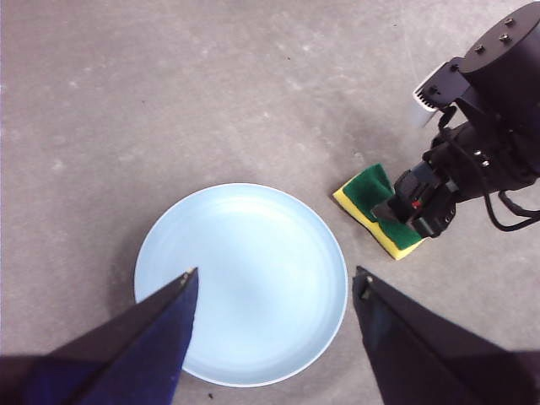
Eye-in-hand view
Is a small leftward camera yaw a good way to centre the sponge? No
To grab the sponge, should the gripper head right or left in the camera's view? Right
